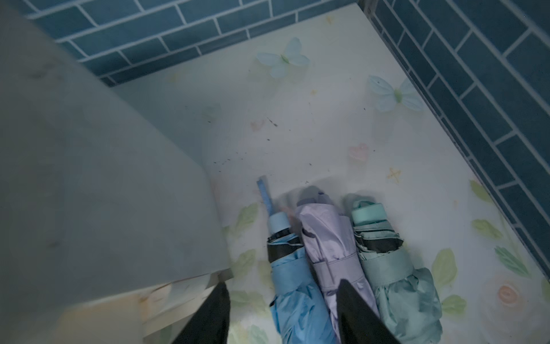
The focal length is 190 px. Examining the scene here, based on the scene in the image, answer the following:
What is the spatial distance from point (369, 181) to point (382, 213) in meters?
0.06

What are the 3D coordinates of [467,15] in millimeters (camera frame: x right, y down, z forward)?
(303, -243, 308)

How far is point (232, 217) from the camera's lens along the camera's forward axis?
33.0 centimetres

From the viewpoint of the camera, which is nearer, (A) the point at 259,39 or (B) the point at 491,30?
(B) the point at 491,30

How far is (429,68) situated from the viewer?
0.39 m

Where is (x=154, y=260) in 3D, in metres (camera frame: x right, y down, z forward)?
(-0.095, 0.059, 0.148)

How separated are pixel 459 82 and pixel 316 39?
292mm

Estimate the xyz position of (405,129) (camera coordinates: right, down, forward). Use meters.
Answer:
(0.236, -0.085, 0.358)

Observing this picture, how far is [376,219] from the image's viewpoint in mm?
276

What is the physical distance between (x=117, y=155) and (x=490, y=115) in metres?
0.49

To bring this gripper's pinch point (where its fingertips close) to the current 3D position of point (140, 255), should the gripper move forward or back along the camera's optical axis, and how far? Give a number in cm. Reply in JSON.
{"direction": "forward", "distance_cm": 4.0}

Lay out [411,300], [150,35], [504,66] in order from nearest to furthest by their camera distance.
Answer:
[411,300], [504,66], [150,35]

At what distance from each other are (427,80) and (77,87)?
0.54m

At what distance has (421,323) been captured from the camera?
0.708 ft

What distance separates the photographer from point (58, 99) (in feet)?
0.38

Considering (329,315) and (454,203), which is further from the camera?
(454,203)

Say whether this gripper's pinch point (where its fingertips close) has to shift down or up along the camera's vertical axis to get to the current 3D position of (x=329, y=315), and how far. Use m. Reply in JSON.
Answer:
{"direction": "down", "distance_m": 0.106}

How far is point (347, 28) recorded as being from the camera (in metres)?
0.45

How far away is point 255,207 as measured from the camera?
33.2 cm

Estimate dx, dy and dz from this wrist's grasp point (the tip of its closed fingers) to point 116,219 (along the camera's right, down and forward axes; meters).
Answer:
(-0.107, -0.026, 0.031)

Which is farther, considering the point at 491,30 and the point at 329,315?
the point at 491,30

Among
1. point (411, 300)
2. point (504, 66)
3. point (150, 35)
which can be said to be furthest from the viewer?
point (150, 35)

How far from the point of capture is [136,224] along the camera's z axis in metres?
0.14

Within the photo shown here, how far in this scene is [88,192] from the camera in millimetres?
114

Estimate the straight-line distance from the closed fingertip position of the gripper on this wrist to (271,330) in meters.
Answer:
0.24

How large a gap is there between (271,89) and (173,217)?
12.51 inches

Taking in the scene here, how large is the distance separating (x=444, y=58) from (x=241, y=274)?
0.51 metres
